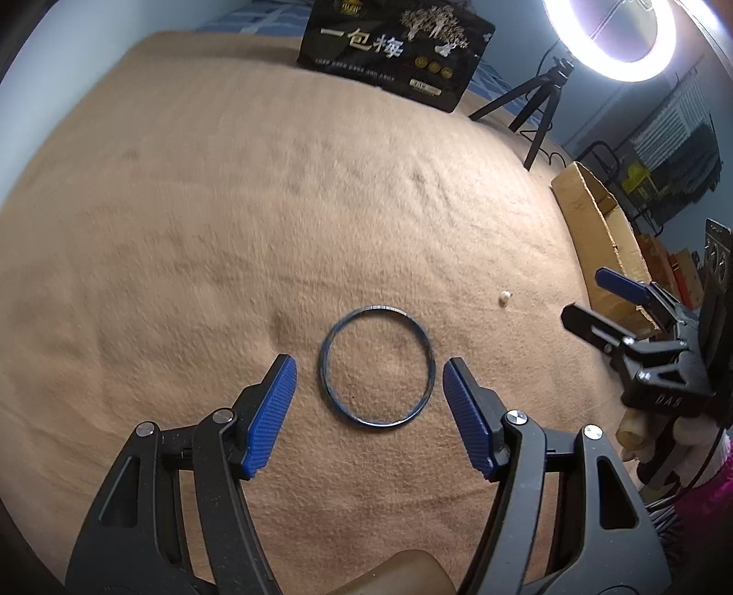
The distance between the lens and pixel (x=543, y=436) is 6.2 centimeters.
In this image, the depth of pixel (x=216, y=105) is roughly 19.9 centimeters.
The distance from the camera to pixel (x=227, y=190) comes out to 16.7 centimeters.
Measured from the camera, pixel (x=341, y=122) is 24.1 centimeters away.
The camera is separated from pixel (x=560, y=116) by 139.5 centimeters.
The range from the camera to pixel (x=527, y=312) is 21.4 centimeters.
